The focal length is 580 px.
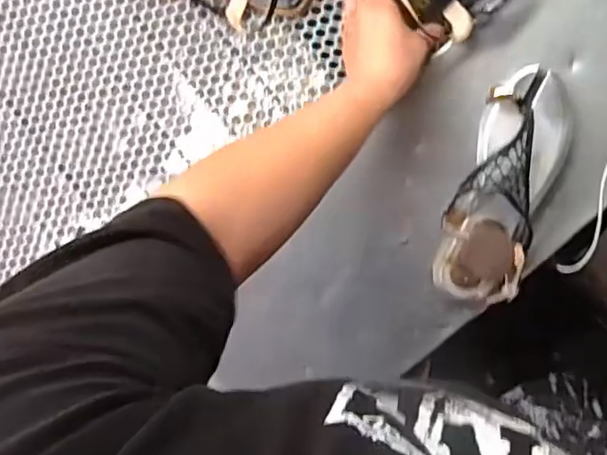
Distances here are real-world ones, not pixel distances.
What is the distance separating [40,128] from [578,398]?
78.8 centimetres

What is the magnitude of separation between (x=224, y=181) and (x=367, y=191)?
24.8 centimetres

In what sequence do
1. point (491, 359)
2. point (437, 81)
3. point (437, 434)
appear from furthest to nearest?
point (491, 359)
point (437, 81)
point (437, 434)

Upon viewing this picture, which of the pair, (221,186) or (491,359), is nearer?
(221,186)

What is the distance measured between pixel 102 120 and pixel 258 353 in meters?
0.347

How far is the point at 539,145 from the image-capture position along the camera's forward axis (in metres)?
0.558

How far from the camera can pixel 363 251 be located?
0.654 m

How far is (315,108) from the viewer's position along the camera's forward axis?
499mm

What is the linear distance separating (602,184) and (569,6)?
7.47 inches

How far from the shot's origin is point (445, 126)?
60.7 centimetres

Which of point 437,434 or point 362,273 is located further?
point 362,273

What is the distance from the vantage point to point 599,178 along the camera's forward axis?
22.80 inches

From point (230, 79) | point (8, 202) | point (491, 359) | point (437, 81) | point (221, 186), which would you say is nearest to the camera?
point (221, 186)

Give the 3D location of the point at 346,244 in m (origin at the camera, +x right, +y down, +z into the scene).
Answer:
(0.050, 0.018, 0.653)

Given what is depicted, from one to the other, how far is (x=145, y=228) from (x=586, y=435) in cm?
59.0

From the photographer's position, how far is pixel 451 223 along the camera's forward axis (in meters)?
0.594

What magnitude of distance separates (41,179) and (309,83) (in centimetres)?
36.4

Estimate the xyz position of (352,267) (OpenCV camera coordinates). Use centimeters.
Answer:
(5.7, 4.5, 65.6)

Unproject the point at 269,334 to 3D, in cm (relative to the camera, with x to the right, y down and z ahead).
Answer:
(-3.5, 11.7, 65.2)

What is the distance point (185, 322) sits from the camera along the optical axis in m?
0.292

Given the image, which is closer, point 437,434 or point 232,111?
point 437,434

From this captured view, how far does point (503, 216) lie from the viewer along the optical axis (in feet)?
1.895

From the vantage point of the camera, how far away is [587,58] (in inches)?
22.46
